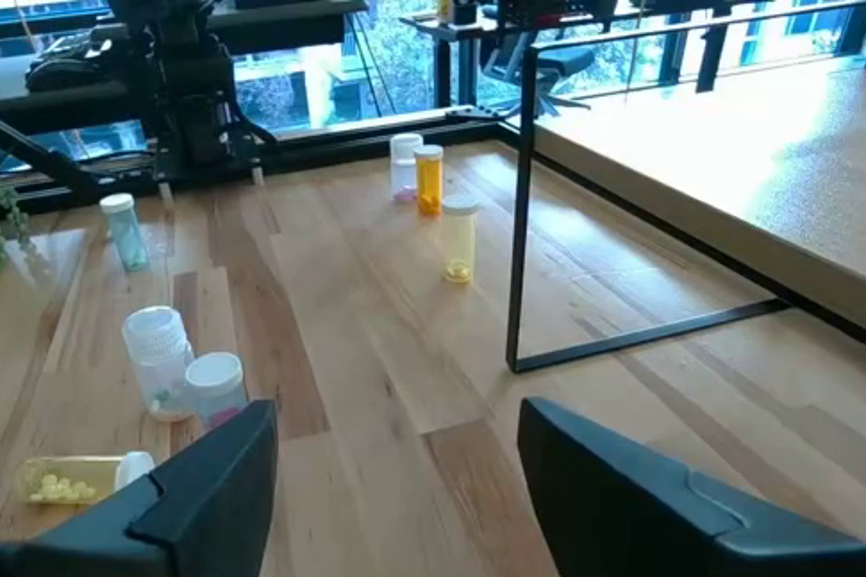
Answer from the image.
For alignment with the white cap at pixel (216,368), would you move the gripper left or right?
left
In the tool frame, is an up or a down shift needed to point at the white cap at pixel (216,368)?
down
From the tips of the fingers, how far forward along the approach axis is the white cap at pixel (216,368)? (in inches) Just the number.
6.0
